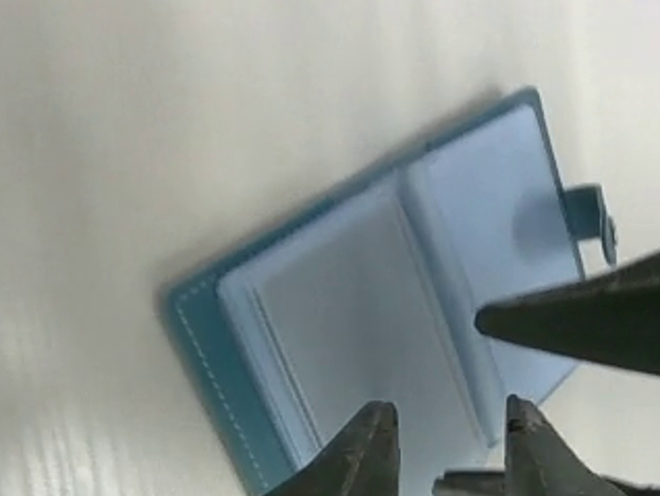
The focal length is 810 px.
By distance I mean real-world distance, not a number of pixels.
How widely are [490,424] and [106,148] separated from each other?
0.480 feet

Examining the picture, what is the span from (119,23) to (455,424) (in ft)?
0.474

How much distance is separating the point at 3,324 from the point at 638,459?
27.8 centimetres

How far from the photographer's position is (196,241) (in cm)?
19.9

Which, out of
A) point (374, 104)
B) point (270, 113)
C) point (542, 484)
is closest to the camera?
point (542, 484)

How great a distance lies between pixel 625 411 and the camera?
1.108 ft

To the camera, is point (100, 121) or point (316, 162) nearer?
point (100, 121)

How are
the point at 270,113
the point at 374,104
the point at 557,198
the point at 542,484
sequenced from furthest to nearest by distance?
1. the point at 557,198
2. the point at 374,104
3. the point at 270,113
4. the point at 542,484

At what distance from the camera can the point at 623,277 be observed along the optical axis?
203mm

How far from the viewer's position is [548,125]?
0.305 m

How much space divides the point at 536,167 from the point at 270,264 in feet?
0.372

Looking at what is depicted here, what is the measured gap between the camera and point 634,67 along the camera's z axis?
355 mm

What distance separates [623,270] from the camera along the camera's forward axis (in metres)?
0.204

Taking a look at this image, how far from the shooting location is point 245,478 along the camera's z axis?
0.201 meters

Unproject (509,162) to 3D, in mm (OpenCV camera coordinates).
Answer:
(59, -28, 264)

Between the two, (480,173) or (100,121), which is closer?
(100,121)

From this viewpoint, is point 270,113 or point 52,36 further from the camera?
point 270,113

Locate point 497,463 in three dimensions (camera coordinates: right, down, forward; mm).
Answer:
(55, 72, 261)

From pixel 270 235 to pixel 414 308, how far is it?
0.051 meters

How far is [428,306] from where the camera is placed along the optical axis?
240 mm

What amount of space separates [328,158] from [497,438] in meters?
0.107

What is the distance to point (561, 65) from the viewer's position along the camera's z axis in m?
0.314

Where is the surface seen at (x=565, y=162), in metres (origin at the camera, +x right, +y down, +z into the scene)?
(0.092, -0.033, 0.312)
